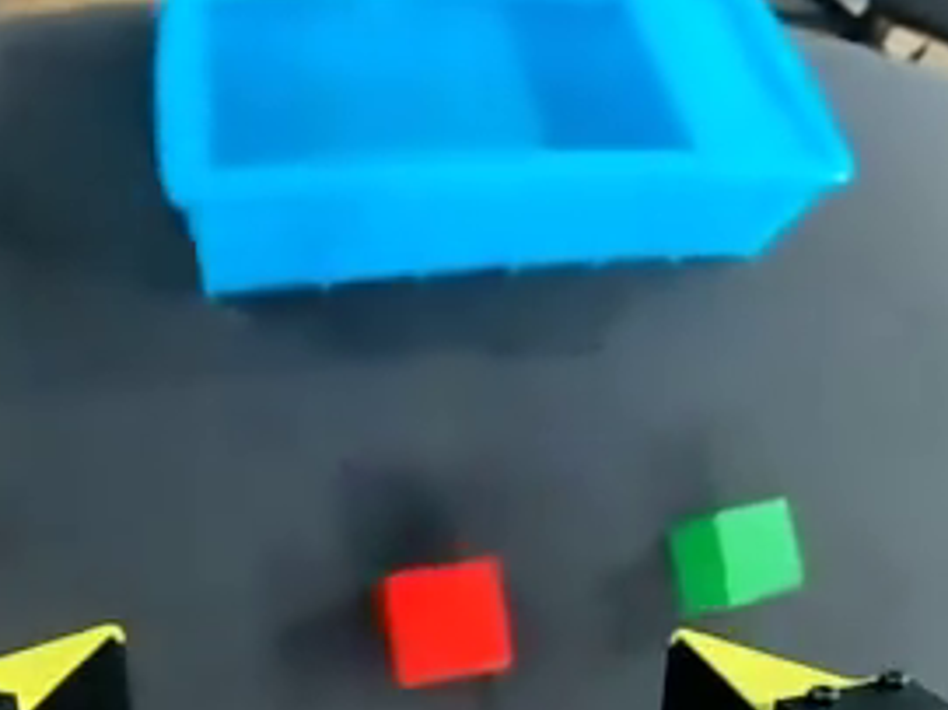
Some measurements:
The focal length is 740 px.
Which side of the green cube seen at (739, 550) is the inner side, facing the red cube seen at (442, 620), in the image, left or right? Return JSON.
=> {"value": "left"}
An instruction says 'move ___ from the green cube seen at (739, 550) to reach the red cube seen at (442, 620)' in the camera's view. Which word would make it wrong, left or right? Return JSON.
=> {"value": "right"}
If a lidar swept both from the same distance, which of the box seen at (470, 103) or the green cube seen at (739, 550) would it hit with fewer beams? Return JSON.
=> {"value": "the green cube"}
